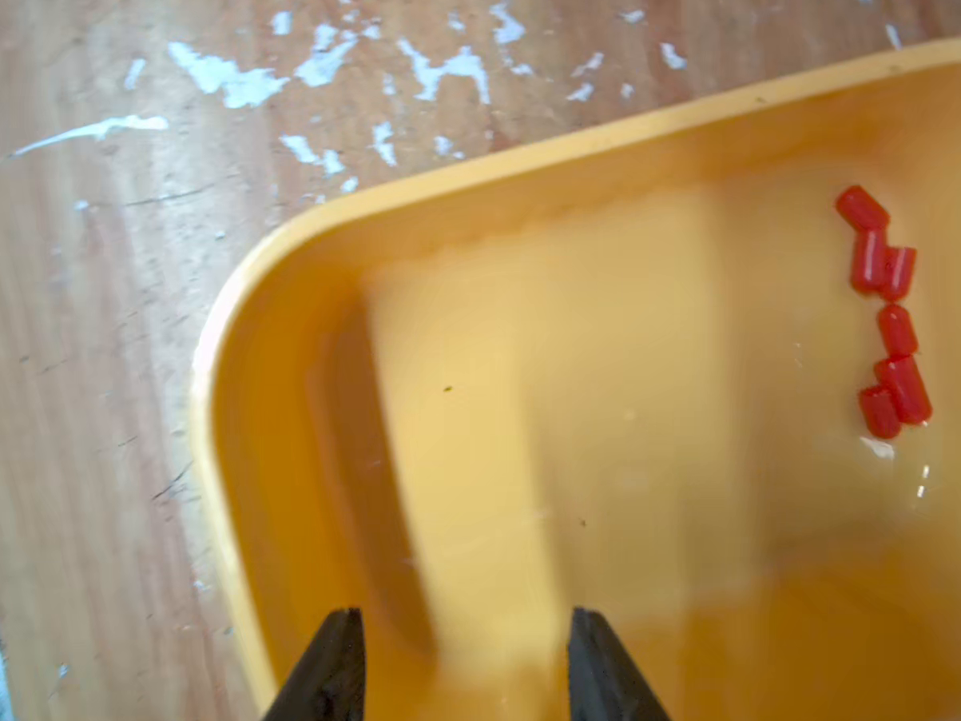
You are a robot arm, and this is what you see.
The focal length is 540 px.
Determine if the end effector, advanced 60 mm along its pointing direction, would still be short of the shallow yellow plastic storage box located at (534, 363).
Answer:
Yes
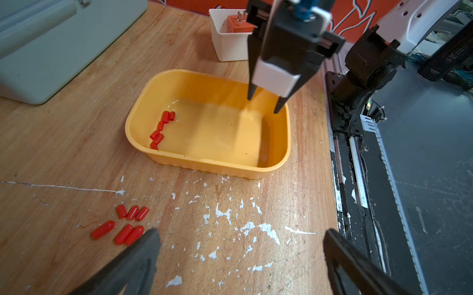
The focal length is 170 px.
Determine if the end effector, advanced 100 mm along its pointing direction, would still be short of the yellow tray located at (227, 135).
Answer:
Yes
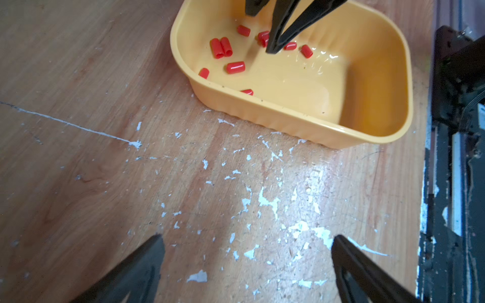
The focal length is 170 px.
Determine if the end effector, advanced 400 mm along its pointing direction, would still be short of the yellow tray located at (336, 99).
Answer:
No
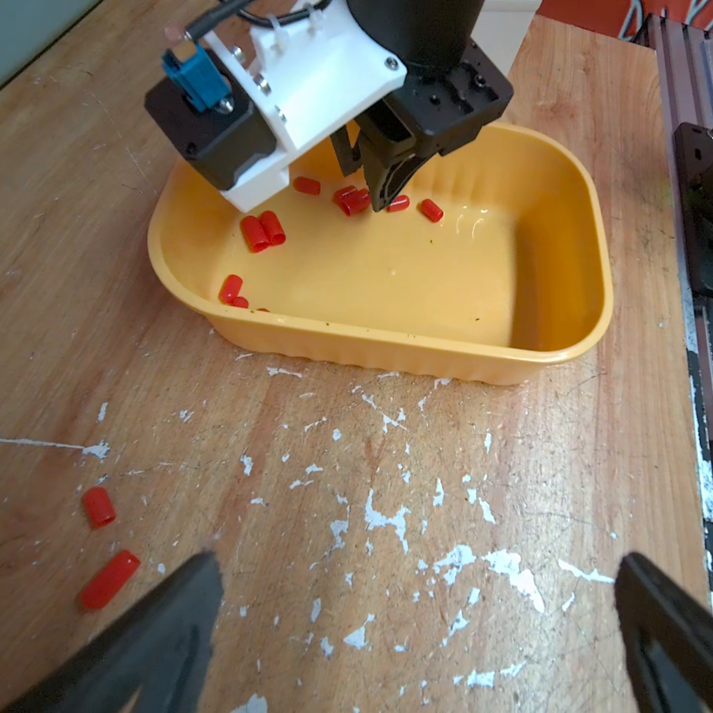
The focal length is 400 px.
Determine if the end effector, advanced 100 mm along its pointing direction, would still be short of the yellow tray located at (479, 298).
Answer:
Yes
